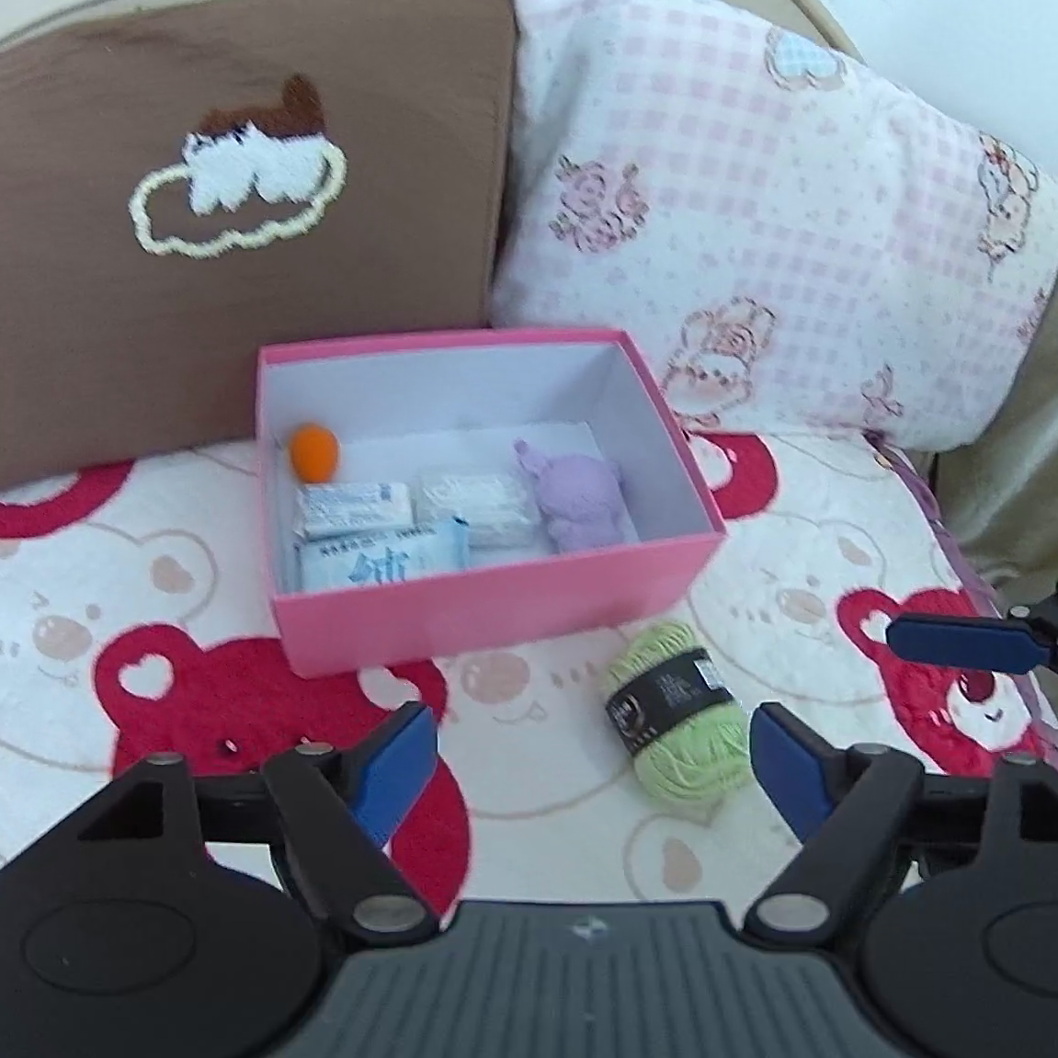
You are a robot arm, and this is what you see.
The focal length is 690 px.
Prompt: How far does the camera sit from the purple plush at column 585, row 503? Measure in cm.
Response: 51.5 centimeters

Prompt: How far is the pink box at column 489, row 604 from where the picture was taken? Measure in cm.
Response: 41.4 centimeters

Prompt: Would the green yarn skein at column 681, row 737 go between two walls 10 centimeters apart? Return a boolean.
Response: true

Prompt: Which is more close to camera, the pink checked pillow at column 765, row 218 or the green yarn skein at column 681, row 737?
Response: the green yarn skein

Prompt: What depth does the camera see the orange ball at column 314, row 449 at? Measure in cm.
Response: 48.7 centimeters

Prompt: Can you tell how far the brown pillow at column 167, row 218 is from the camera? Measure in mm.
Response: 359 millimeters

